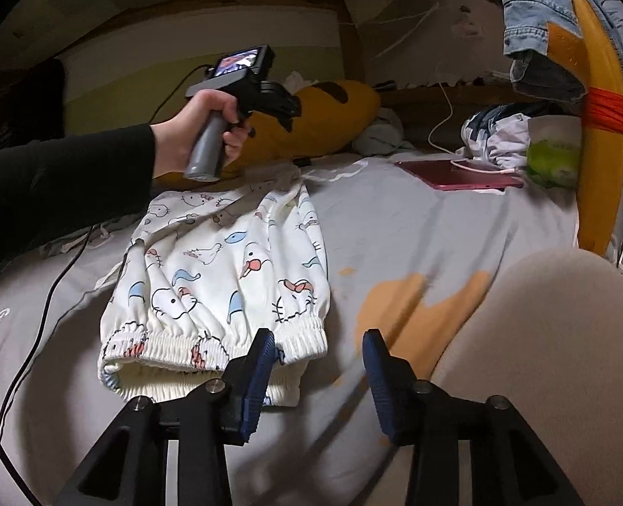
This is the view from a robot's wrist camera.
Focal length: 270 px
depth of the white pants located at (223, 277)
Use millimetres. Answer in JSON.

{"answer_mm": 201}

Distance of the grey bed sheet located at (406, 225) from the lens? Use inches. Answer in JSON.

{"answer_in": 10}

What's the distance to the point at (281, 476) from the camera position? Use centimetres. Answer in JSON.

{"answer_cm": 9}

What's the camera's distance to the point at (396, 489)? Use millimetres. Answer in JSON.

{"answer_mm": 79}

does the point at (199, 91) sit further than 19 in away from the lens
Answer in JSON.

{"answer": false}

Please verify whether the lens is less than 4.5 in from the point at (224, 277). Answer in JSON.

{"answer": false}

